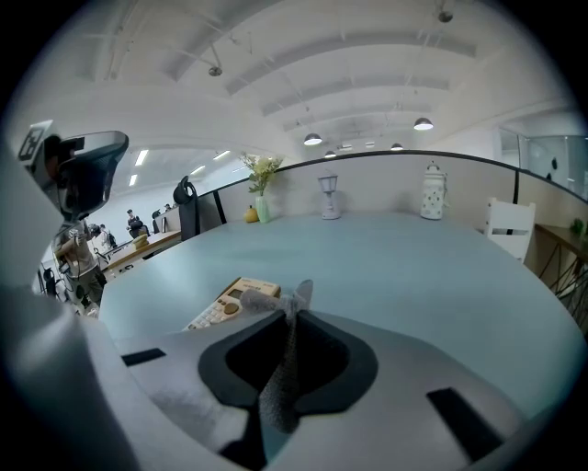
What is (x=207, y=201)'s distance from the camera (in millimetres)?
937

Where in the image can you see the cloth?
(279, 372)

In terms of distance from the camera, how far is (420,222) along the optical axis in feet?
1.187

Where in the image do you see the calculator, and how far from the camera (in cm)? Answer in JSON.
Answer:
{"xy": [231, 308], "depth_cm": 14.6}

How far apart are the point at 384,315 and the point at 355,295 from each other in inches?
1.85

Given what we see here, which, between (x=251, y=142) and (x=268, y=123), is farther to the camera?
(x=268, y=123)

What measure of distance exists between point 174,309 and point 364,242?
0.412 metres

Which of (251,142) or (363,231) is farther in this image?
(251,142)

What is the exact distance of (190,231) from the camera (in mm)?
829

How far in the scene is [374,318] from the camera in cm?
13.1

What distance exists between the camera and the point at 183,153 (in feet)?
10.807

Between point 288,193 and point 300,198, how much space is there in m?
0.073

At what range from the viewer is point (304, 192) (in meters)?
0.644

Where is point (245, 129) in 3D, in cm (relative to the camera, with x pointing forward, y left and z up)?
(306.0, 133.9, 299.9)

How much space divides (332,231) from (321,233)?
0.111 ft

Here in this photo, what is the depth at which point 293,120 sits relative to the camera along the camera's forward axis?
391.5cm

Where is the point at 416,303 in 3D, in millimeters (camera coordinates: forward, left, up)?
(131, -152, -80)

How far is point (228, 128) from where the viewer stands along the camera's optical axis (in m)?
2.612

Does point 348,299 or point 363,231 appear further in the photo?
point 363,231
